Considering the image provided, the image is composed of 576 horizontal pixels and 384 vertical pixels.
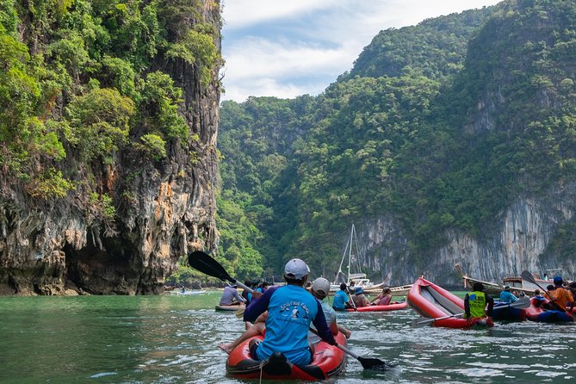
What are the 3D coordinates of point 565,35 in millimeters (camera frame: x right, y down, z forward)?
(33776, -19039, 76000)

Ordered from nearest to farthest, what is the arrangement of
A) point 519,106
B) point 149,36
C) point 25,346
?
point 25,346, point 149,36, point 519,106

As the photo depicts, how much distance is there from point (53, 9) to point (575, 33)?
6862 centimetres

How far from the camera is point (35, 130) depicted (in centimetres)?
1952

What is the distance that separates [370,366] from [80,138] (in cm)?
1945

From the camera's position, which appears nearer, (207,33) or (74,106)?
(74,106)

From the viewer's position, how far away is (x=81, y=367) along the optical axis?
22.6ft

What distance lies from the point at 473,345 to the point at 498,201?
66.1 meters

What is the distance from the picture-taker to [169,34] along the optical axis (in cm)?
3078

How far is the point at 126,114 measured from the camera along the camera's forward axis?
2578 cm

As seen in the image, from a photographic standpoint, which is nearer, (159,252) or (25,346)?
(25,346)

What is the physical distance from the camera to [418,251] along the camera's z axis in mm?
77125

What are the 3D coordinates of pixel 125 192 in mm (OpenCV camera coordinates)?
(-7072, 19, 27109)

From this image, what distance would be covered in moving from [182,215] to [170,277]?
1615 inches

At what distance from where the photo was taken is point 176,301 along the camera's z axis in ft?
88.6

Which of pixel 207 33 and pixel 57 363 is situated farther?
pixel 207 33

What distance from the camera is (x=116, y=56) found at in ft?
92.4

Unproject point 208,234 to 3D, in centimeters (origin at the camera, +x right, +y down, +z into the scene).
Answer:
(-440, 237, 3466)

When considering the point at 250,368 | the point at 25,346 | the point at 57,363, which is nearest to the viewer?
the point at 250,368

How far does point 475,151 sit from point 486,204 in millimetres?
9632

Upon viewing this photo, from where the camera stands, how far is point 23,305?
18.3 meters

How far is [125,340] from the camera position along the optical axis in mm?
9719

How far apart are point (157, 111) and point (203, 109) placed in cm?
455
